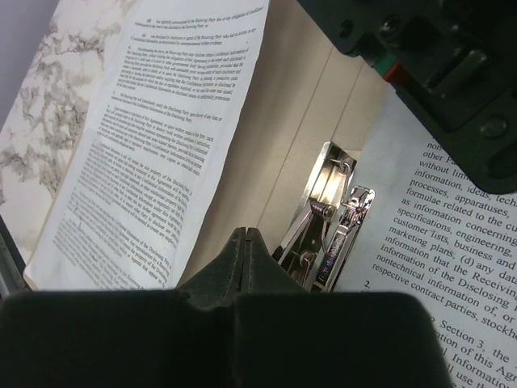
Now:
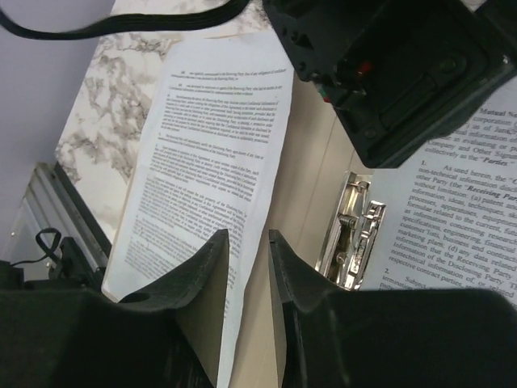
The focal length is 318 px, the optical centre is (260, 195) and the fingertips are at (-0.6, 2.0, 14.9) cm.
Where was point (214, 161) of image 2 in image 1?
[167, 125]
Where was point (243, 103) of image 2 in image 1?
[210, 55]
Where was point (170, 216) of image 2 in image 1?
[109, 190]
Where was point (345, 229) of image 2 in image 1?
[317, 221]
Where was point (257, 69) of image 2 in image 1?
[231, 13]
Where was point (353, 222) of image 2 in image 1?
[328, 212]
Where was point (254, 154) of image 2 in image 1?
[212, 116]
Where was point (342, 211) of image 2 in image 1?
[317, 196]
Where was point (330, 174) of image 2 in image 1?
[306, 145]
